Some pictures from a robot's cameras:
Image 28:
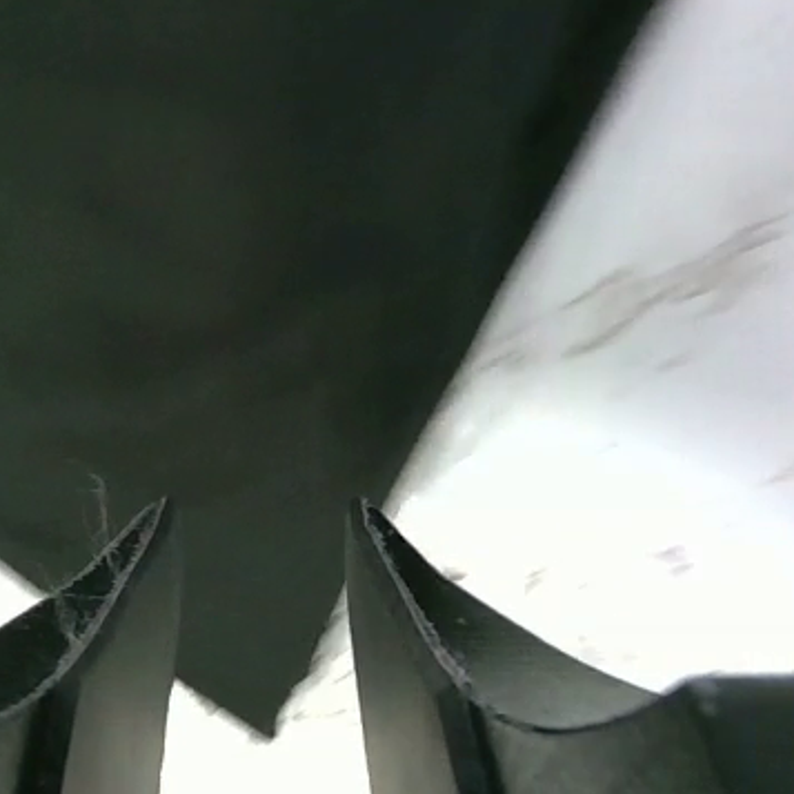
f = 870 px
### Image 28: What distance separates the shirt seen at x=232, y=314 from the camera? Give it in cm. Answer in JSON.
{"value_cm": 19.6}

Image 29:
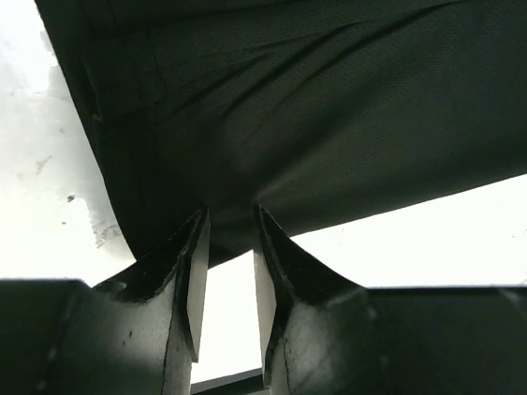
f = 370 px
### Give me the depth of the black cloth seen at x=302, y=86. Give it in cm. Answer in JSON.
{"value_cm": 12.8}

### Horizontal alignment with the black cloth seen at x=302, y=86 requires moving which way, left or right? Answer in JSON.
{"value": "right"}

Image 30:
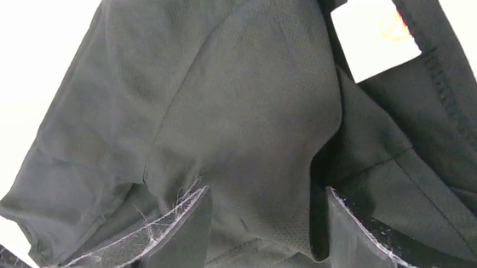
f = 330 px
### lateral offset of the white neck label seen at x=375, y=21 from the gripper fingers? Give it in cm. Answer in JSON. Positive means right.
{"right_cm": 4.3}

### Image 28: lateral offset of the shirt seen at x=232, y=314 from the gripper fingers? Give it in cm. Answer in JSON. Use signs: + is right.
{"right_cm": -0.6}

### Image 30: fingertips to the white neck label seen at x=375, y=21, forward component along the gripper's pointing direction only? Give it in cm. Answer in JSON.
{"value_cm": 4.1}

